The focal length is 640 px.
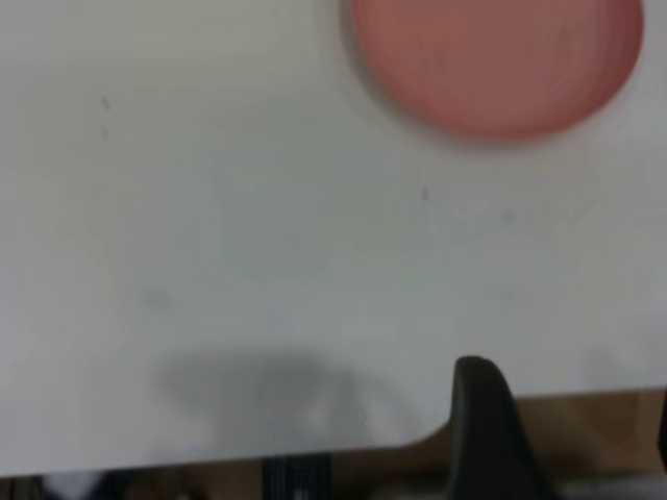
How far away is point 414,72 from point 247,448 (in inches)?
10.31

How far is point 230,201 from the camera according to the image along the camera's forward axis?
1.322 feet

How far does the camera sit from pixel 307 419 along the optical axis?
38.7cm

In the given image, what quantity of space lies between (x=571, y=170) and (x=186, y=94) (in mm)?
258

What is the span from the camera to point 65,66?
40.7 centimetres

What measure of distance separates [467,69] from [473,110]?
0.03m

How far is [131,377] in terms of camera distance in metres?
0.38

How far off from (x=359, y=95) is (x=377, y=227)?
0.295ft

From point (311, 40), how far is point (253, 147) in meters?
0.08

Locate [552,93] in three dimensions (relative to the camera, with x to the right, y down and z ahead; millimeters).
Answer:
(142, -111, 432)

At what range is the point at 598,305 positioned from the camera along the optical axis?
0.41m

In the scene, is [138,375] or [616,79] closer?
[138,375]

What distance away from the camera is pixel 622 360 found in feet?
1.35

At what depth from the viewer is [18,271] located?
0.38m

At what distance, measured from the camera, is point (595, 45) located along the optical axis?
43.9 cm

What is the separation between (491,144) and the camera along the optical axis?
426 millimetres

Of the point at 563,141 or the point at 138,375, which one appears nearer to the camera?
the point at 138,375

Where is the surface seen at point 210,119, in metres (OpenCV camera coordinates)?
(-0.084, -0.089, 0.410)

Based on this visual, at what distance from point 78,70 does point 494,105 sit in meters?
0.27

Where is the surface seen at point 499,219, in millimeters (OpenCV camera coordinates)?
(104, -25, 418)
